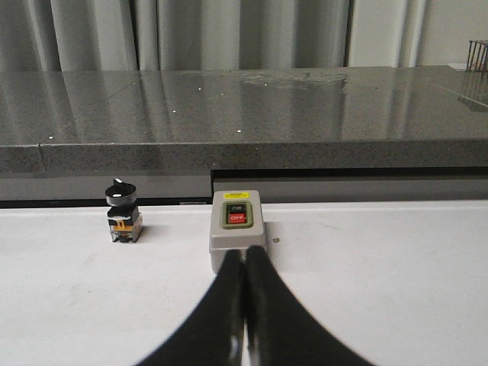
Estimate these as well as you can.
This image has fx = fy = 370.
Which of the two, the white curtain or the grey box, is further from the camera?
The white curtain, by depth.

